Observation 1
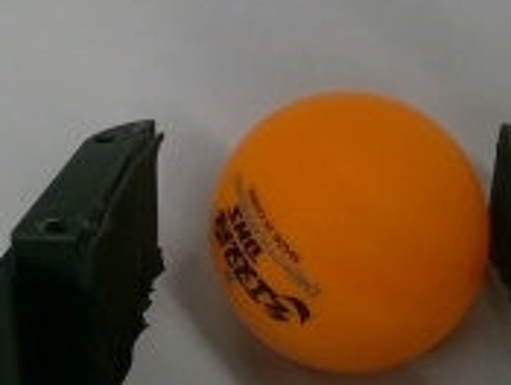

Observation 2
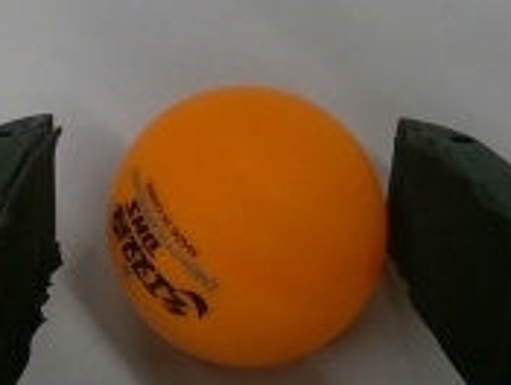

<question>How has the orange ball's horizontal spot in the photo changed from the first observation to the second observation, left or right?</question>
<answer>Left</answer>
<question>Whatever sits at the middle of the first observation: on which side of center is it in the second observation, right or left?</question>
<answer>Left</answer>
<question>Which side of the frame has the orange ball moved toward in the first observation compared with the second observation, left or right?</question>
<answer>Right</answer>
